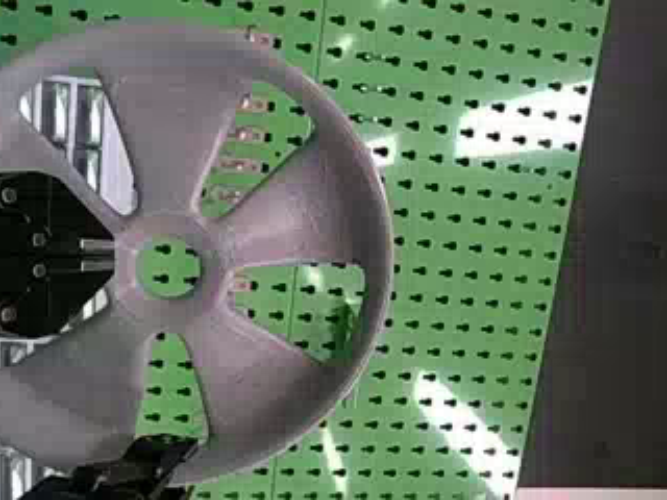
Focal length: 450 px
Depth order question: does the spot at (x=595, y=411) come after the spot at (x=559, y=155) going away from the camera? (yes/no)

yes

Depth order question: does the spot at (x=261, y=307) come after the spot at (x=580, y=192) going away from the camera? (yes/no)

no

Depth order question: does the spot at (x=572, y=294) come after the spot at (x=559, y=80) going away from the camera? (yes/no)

yes

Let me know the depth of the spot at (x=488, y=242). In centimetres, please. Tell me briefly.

Close to 83.8 cm.

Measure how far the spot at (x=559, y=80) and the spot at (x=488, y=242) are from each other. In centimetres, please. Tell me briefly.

30.6 cm or so.

